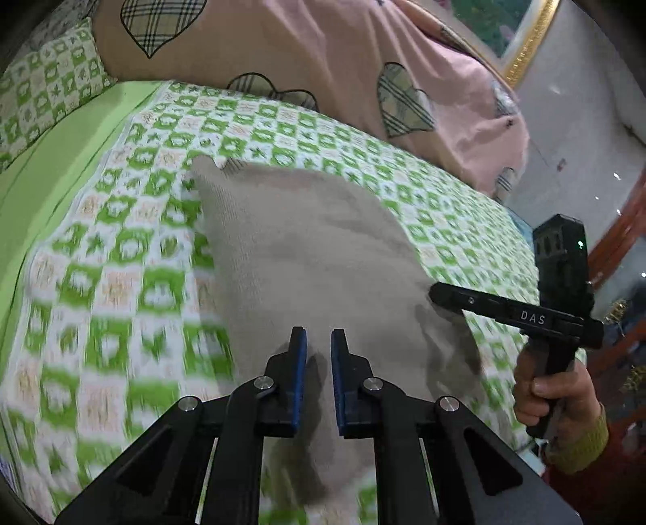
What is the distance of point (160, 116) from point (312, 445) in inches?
18.59

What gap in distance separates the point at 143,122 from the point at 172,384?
38.1cm

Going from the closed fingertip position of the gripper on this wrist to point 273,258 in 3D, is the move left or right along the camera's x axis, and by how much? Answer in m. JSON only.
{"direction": "left", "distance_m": 0.033}

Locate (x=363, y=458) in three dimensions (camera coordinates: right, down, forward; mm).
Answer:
(30, 119, 126)

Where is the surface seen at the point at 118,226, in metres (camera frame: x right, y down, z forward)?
(-0.201, -0.046, 0.191)

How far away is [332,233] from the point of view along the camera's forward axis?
231mm

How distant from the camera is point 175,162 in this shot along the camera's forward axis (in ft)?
0.88

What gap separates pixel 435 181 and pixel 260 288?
59.5cm

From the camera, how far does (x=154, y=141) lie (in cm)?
26.6

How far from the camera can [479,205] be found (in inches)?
24.74

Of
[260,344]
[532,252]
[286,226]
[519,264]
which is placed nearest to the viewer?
[260,344]

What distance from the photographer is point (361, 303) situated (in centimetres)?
19.4

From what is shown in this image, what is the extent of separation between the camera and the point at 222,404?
6.9cm

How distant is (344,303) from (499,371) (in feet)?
0.88

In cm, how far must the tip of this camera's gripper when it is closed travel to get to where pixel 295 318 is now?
3.5

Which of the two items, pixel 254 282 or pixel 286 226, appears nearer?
pixel 254 282

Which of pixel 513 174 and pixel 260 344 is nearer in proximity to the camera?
pixel 260 344

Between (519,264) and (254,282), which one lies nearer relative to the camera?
(254,282)

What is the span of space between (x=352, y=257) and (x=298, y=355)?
0.14 meters

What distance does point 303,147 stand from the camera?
0.40 meters

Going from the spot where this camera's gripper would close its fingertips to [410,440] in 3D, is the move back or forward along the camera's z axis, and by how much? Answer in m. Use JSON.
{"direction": "back", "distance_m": 0.079}

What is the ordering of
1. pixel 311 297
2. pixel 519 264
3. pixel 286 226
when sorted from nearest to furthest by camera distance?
pixel 311 297
pixel 286 226
pixel 519 264

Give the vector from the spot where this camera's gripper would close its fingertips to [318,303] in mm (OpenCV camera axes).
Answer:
(1, -12, 47)

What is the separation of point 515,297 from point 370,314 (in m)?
0.44

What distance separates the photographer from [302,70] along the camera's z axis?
0.39m

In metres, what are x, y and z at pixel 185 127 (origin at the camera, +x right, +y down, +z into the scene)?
(-0.208, -0.228, 0.305)

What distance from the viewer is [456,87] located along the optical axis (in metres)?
0.47
